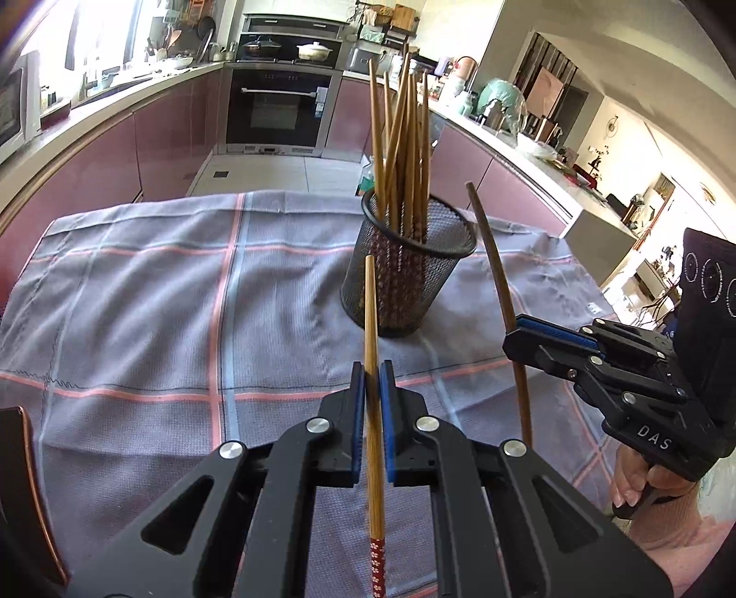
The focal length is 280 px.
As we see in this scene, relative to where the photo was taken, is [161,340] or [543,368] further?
[161,340]

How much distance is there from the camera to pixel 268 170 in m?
1.835

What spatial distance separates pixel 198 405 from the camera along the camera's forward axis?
0.497 feet

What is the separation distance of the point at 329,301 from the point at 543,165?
3.325 ft

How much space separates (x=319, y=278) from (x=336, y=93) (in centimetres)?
215.5

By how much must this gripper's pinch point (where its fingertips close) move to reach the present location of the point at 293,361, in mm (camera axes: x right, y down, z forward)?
(-56, 12, 68)

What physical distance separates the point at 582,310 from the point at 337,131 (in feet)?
7.370

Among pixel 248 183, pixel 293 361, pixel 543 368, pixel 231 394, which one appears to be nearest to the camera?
pixel 543 368

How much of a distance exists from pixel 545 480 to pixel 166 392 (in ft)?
0.685

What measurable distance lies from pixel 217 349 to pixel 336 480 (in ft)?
0.506

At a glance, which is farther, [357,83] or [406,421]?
[357,83]

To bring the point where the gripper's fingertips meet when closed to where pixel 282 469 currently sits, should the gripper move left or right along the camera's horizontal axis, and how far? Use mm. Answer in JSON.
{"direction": "left", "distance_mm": 22}

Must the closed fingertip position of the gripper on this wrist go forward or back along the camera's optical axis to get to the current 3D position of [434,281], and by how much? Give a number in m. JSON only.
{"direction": "forward", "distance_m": 0.070}

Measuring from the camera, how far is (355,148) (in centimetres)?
219.0

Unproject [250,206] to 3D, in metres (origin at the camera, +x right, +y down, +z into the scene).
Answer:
(-0.137, -0.104, 0.292)

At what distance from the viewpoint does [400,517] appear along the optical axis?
14.1 centimetres

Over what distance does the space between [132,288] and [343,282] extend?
0.656ft

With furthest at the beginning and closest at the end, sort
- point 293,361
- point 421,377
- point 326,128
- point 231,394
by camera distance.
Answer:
point 326,128, point 421,377, point 293,361, point 231,394

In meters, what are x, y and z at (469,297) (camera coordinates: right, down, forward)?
(0.110, 0.000, 0.302)

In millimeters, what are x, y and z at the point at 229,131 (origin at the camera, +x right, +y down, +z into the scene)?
(-1114, -1313, 1756)

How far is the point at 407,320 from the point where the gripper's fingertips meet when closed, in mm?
106

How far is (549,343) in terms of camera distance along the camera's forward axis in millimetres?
118

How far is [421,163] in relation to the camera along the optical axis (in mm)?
211

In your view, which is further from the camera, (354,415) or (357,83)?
(357,83)

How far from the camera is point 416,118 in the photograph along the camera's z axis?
19.4 centimetres

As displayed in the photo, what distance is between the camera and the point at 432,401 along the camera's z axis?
20.8 cm

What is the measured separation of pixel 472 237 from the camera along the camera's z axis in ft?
0.652
